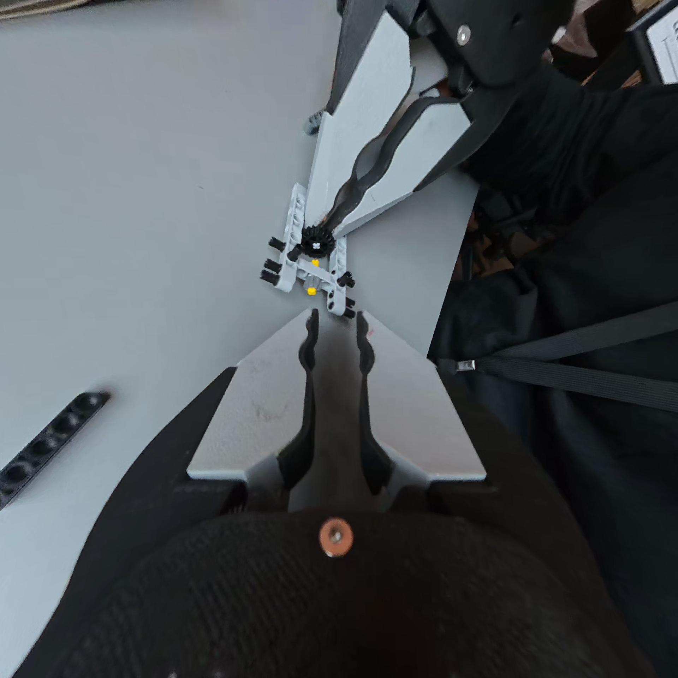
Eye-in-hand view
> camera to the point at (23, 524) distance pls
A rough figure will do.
0.09 m
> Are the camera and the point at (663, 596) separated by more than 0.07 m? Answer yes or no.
Yes
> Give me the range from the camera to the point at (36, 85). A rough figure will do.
0.12 m
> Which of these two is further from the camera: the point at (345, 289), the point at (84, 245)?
The point at (345, 289)
